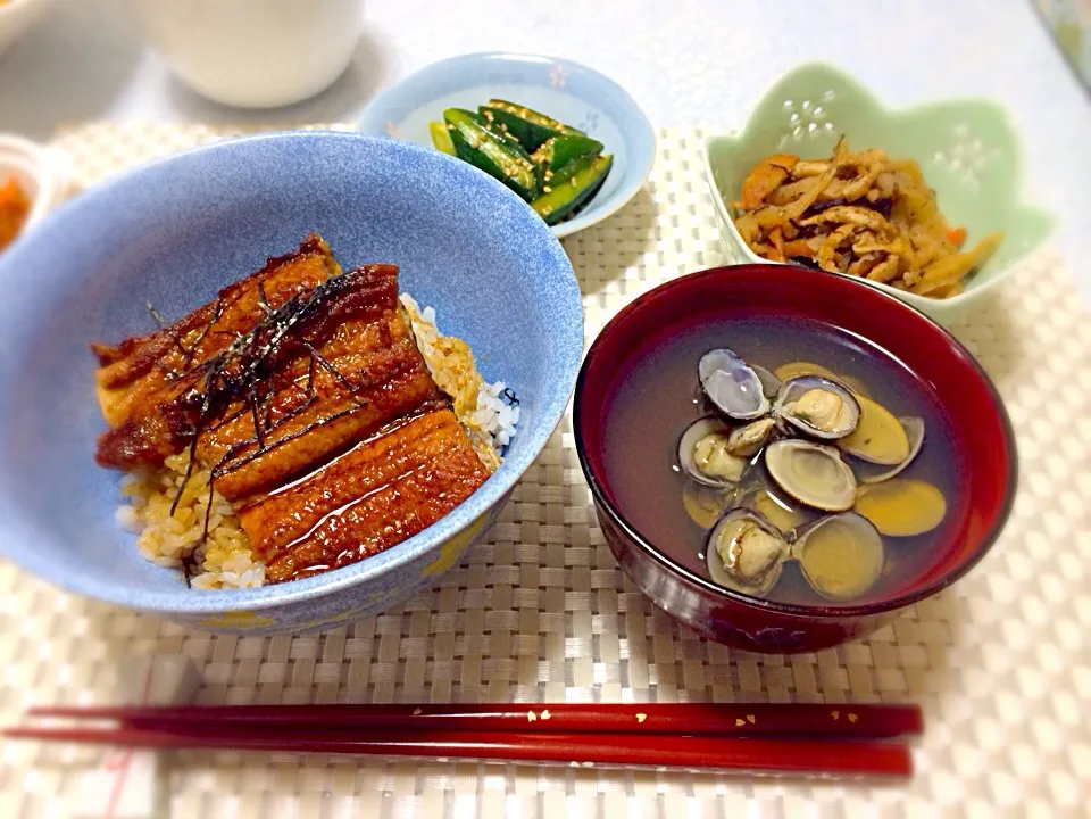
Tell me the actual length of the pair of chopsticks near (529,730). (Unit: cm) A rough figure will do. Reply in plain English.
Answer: The object referred to as the pair of chopsticks near (529,730) is roughly 23 centimetres long.
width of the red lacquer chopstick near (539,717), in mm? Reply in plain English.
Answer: The true width of the red lacquer chopstick near (539,717) is 7 millimetres.
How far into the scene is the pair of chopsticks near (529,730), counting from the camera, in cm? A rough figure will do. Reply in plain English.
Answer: From the viewpoint of this photo, the pair of chopsticks near (529,730) is 23 centimetres away.
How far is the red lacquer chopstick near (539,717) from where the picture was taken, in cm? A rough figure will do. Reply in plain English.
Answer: The red lacquer chopstick near (539,717) is at a depth of 23 centimetres.
